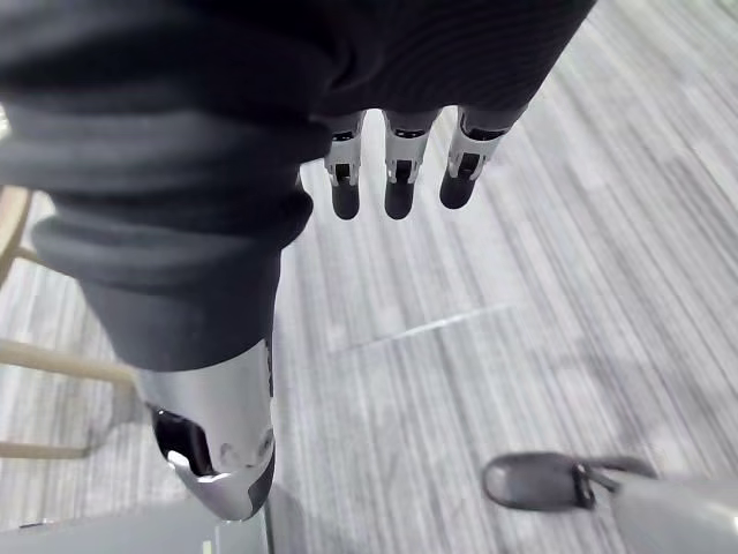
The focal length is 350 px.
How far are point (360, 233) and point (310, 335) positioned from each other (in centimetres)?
21.5

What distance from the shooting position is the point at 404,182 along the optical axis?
0.173 meters

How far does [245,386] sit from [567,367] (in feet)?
1.715

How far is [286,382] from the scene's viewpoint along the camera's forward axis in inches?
24.10

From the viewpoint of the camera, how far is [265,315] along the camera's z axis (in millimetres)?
64

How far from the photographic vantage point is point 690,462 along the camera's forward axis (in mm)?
387

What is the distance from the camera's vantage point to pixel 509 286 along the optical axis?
547 millimetres

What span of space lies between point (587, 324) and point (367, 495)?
396mm

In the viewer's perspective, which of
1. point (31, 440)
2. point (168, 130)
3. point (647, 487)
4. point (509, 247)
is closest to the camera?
point (168, 130)

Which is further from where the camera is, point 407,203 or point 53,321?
point 53,321

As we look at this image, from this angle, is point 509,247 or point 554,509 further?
point 509,247

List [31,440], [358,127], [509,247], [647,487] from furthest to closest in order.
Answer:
[31,440] → [509,247] → [647,487] → [358,127]

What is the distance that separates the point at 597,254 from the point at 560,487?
13.00 inches

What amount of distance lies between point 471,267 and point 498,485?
0.318 meters

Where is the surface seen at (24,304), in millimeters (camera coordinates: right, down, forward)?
(-995, 50, 1033)

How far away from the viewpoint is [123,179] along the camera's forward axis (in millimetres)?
45

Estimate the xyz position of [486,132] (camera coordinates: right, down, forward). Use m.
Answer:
(0.043, -0.052, 0.116)

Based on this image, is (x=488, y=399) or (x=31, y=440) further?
(x=31, y=440)

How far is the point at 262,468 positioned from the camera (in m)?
0.077

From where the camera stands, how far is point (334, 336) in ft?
2.007

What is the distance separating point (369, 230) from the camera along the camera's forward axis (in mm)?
669

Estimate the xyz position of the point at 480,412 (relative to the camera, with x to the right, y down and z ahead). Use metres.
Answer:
(0.173, 0.177, 0.493)

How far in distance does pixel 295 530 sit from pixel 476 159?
0.571 meters
